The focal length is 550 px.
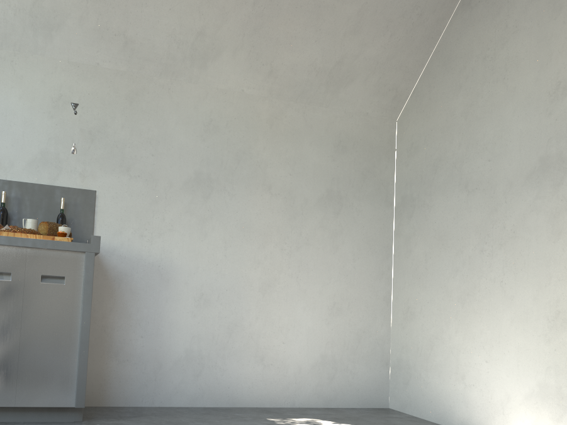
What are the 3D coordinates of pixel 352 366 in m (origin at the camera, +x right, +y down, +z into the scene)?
(0.53, 1.22, 4.34)

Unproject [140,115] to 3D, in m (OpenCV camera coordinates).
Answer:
(-1.02, -0.70, 3.93)

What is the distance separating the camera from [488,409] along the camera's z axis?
3.53m

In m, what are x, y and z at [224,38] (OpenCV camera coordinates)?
(-0.41, -1.22, 3.99)

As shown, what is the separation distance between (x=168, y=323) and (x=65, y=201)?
110 cm

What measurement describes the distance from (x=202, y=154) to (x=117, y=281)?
3.70 ft

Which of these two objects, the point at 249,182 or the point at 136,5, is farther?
the point at 249,182

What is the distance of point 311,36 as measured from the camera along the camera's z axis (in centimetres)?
416

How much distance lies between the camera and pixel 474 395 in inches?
144

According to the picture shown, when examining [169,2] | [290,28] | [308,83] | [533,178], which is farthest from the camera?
[308,83]

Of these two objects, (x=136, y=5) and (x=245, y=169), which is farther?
(x=245, y=169)

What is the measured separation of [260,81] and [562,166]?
2.09 metres

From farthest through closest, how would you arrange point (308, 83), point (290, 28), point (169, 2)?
point (308, 83)
point (290, 28)
point (169, 2)

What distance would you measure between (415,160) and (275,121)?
44.9 inches

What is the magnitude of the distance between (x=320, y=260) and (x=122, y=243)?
1.55 metres

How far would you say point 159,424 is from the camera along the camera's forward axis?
10.2 feet

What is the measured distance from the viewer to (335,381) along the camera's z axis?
426 cm

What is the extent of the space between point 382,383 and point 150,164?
2.49 metres

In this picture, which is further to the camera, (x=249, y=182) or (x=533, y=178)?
(x=249, y=182)

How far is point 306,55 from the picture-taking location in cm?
424

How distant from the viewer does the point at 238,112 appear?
4.25 metres

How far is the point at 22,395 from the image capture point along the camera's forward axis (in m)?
2.85

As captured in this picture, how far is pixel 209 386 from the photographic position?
3.84m
